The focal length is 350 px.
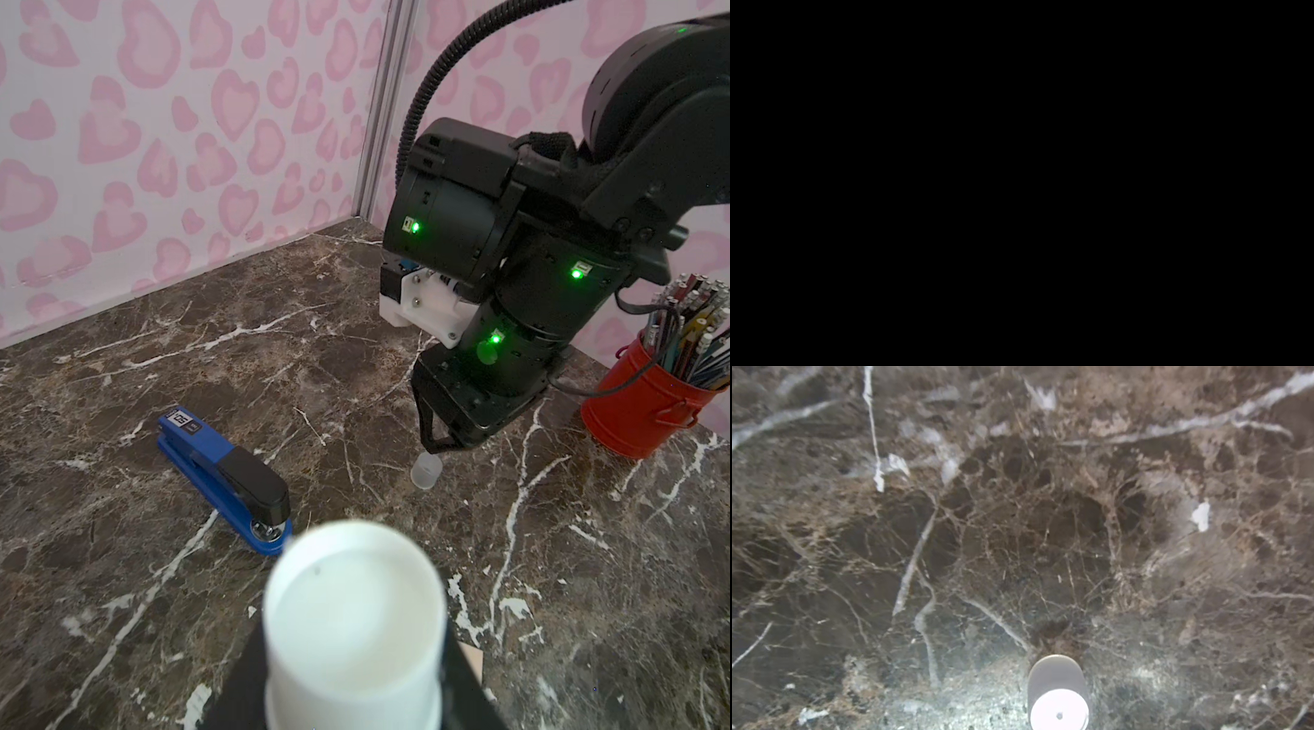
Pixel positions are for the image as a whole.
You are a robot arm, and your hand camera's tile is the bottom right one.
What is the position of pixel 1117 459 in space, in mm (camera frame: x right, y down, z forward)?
(38, -32, 139)

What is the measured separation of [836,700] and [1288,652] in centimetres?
20.5

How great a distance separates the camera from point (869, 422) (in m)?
0.141

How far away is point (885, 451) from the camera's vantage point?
14.2 cm

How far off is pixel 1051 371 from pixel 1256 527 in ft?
0.336

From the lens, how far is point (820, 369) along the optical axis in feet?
0.456

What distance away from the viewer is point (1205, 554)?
143 mm

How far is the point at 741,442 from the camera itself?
0.144 meters

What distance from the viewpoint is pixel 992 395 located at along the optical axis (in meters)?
0.137

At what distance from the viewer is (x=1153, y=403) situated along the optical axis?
0.444 ft

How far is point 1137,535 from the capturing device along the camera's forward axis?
14.3cm

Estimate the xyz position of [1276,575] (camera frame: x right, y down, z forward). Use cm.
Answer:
(11.2, 1.2, 14.3)

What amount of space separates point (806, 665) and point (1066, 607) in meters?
0.112

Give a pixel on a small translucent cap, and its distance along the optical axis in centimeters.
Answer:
(1057, 701), 13.0 centimeters

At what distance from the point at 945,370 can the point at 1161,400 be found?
8.1 centimetres
